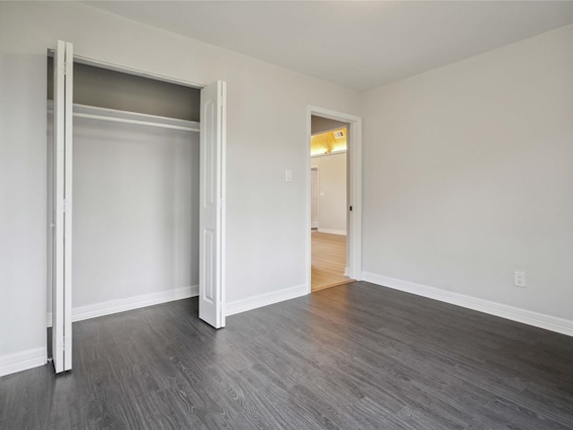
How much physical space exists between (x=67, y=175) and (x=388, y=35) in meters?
2.64

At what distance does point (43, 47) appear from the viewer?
6.90ft

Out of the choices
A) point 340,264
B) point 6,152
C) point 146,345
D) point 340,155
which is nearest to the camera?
point 6,152

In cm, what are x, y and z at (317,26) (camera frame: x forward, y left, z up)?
(259, -25, 150)

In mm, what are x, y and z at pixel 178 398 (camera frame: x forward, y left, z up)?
(1775, 594, -1009)

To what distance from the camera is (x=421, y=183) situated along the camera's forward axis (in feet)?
12.1

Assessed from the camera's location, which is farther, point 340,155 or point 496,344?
point 340,155

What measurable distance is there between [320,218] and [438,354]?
26.2 ft

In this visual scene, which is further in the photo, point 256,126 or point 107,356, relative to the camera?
point 256,126

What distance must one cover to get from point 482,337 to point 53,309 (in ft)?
10.1

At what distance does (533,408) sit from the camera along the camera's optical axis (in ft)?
5.66

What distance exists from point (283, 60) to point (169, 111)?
1.29 m

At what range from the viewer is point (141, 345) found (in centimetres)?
237

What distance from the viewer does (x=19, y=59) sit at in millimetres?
2023

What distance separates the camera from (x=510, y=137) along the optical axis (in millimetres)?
2978

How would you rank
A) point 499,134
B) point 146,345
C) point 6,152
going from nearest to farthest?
point 6,152 → point 146,345 → point 499,134

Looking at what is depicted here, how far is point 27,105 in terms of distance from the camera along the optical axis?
2038 millimetres

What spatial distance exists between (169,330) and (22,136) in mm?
1731

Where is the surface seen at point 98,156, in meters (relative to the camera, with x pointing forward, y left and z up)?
(2.93, 1.73, 0.54)

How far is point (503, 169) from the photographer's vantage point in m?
3.03

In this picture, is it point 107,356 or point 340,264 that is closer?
point 107,356

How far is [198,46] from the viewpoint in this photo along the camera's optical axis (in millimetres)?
2817

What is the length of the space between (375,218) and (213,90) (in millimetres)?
2530
